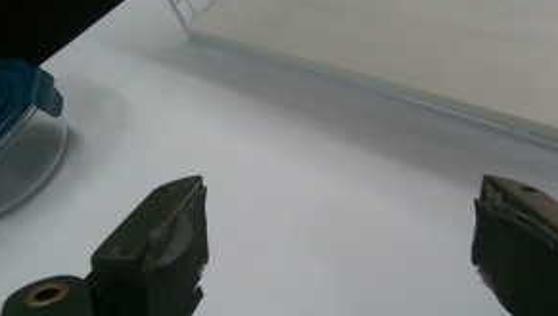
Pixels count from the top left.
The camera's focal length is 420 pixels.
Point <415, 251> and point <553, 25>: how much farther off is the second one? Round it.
5 centimeters
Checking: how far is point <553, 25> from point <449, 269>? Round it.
18 centimeters
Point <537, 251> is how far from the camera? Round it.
7 centimeters
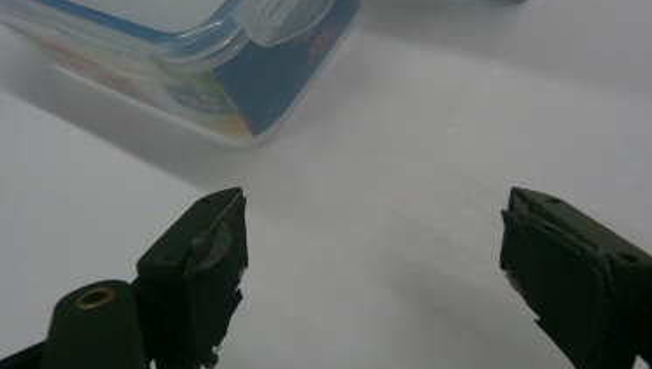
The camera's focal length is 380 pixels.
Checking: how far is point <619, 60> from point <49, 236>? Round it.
27 centimeters
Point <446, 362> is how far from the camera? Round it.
13 centimeters
